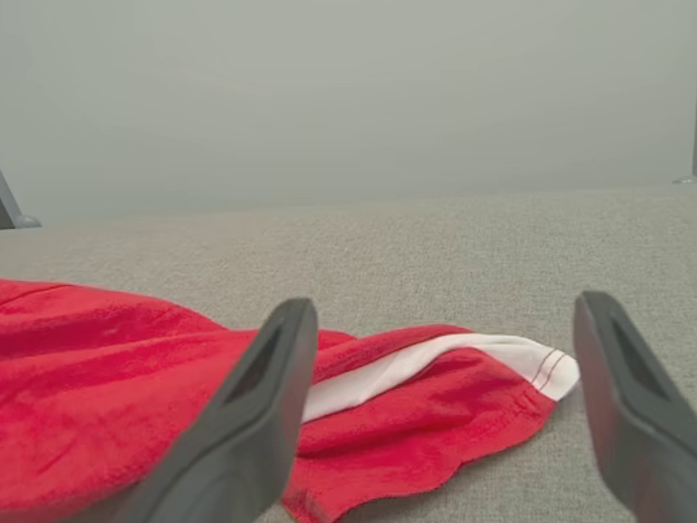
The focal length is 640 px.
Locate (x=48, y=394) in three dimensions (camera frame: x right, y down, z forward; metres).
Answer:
(-0.130, 0.058, 0.299)

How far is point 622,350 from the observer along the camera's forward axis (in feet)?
0.292

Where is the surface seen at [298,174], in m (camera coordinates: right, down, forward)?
(-0.067, -0.118, 0.884)

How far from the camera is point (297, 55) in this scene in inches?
31.36

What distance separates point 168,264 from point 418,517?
0.962ft

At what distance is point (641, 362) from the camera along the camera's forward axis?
0.086 m

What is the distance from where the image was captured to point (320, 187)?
88.6cm

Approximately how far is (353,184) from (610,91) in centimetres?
34.9

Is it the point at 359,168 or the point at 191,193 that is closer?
the point at 359,168

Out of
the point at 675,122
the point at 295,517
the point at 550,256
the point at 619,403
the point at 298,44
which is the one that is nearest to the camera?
the point at 619,403

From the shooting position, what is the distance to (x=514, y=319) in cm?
33.5

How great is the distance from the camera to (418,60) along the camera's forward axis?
29.88 inches

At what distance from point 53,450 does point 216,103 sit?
0.655 m

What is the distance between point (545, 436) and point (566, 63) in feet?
1.869

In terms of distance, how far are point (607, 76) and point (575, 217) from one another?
0.354 meters

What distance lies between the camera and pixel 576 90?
726 mm

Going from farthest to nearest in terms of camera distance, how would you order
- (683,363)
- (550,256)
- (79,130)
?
(79,130) > (550,256) > (683,363)

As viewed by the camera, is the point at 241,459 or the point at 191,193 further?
the point at 191,193

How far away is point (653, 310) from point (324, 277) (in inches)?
7.88

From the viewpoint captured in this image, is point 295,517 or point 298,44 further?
point 298,44

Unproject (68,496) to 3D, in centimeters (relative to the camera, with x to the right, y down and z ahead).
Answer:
(-10.2, 8.6, 25.0)

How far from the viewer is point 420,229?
0.457 meters

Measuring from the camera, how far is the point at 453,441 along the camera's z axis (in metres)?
0.265
